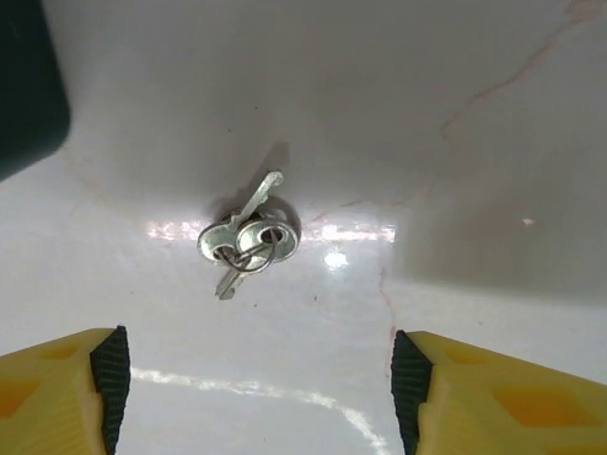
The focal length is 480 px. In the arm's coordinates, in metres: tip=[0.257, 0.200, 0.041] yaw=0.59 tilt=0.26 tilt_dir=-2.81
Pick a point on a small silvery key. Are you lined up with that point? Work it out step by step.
Small silvery key: pixel (247, 234)
Spot straight below the gripper: (285, 284)
Gap right in the image ≈ -0.008 m
Gap up in the image ≈ 0.013 m
Image right, in the arm's axes = (cos(yaw), sin(yaw)) = (cos(0.59), sin(0.59)) = (0.831, 0.556)
Image up, in the arm's axes = (-sin(yaw), cos(yaw)) = (-0.556, 0.831)
Move = gap right · image right + gap up · image up = -0.008 · (0.831, 0.556) + 0.013 · (-0.556, 0.831) = (-0.014, 0.006) m
Goal = tip + move = (0.257, 0.200) + (-0.014, 0.006) = (0.243, 0.206) m
Distance to move = √((-0.014)² + 0.006²) = 0.015 m
Lined up (within 0.02 m)? 0.015 < 0.02, so yes
